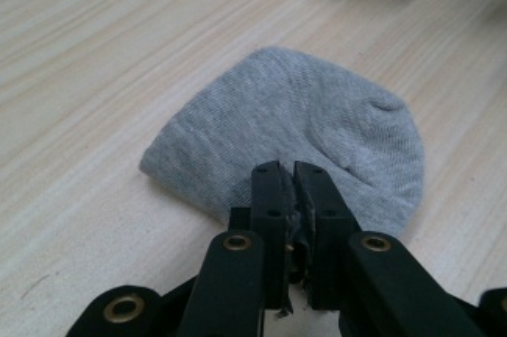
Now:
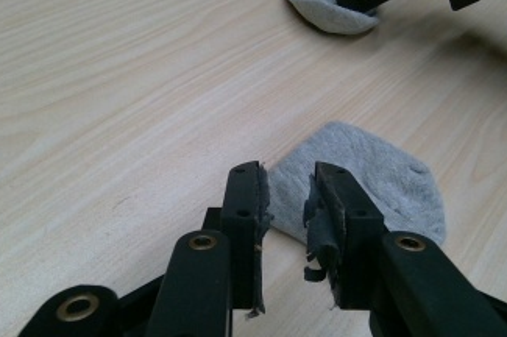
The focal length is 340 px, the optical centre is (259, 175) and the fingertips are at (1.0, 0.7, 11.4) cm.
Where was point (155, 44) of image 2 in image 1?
[95, 27]
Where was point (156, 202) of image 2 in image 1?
[88, 279]
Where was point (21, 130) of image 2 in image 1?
out of view
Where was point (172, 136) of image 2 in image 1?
[114, 168]
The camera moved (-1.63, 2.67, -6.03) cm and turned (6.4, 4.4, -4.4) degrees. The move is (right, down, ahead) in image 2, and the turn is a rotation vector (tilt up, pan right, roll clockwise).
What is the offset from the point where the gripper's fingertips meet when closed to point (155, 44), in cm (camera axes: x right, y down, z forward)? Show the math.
Same point in image 1: (95, 27)
Lens distortion: small
Corrected for the turn = (95, 27) rotated by (-6.4, -4.4, 4.4) degrees = (80, 53)
Parallax in x = 80 - 155 = -75 px
Pixels from centre = 80 - 259 = -179 px
Depth = (focal length × move right - pixels from centre × move ahead) / parallax = (340 × (-1.63) - (-179) × (-6.03)) / (-75) = (-554.2 - 1079.37) / (-75) = -1633.57 / (-75) = 21.8 cm
Right of the camera = (x - centre x) × depth / focal length = (155 - 259) × 21.8 / 340 = -6.7 cm
Down from the camera = (y - centre y) × depth / focal length = (44 - 175) × 21.8 / 340 = -8.4 cm
From the fingertips = (right, down, depth) - fingertips = (-6.7, -8.4, 21.8) - (1.0, 0.7, 11.4) = (-7.7, -9.1, 10.4) cm
Between the fingers? no
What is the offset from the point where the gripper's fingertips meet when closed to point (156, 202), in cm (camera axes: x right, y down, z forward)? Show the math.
Same point in image 1: (88, 279)
Lens distortion: small
Corrected for the turn = (88, 279) rotated by (-6.4, -4.4, 4.4) degrees = (36, 312)
Parallax in x = 36 - 156 = -120 px
Pixels from centre = 36 - 259 = -223 px
Depth = (focal length × move right - pixels from centre × move ahead) / parallax = (340 × (-1.63) - (-223) × (-6.03)) / (-120) = (-554.2 - 1344.69) / (-120) = -1898.89 / (-120) = 15.8 cm
Right of the camera = (x - centre x) × depth / focal length = (156 - 259) × 15.8 / 340 = -4.8 cm
Down from the camera = (y - centre y) × depth / focal length = (202 - 175) × 15.8 / 340 = 1.3 cm
From the fingertips = (right, down, depth) - fingertips = (-4.8, 1.3, 15.8) - (1.0, 0.7, 11.4) = (-5.8, 0.6, 4.4) cm
Between the fingers? no
